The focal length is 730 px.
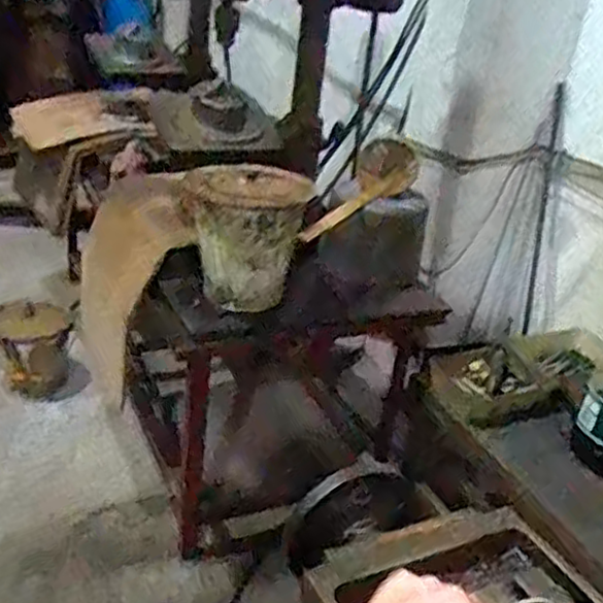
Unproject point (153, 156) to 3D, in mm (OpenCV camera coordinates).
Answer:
(-408, -399, 1999)

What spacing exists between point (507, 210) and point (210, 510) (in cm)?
121.2

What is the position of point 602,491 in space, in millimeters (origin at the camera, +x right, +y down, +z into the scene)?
(615, 388, 1503)

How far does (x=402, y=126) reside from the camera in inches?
101.23

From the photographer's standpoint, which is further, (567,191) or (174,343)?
(567,191)

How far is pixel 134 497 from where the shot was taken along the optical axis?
187.6cm

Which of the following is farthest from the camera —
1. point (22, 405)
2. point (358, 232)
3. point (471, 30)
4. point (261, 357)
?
point (22, 405)

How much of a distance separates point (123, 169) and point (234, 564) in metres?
1.11

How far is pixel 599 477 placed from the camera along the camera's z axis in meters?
1.51

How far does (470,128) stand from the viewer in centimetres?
212.8

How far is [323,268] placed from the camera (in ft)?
5.29

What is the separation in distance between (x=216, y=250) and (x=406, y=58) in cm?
131.7

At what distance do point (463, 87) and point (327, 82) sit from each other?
21.41 inches

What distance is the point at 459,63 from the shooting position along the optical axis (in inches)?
83.19

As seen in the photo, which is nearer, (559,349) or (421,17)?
(559,349)

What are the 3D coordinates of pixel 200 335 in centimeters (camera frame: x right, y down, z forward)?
(-23.5, 7.9, 168.9)

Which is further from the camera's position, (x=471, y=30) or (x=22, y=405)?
(x=22, y=405)

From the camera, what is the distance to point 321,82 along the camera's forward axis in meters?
1.78

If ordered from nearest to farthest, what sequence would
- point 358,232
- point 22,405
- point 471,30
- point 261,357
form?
point 358,232 → point 261,357 → point 471,30 → point 22,405

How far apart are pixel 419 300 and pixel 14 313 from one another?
1.17m

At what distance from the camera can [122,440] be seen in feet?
6.50

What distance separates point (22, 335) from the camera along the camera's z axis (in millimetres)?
2159

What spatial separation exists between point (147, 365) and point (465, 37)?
126.4 cm
